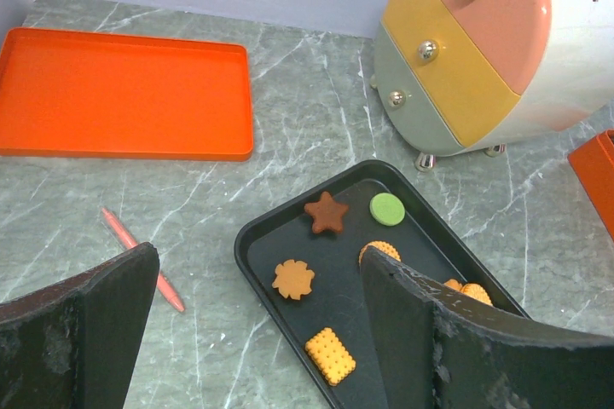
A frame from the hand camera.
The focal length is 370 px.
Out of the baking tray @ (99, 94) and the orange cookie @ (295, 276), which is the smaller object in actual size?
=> The orange cookie.
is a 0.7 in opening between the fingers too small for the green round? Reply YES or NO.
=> YES.
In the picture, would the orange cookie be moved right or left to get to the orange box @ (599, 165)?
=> Right.
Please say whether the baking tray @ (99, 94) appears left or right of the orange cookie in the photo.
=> Left.
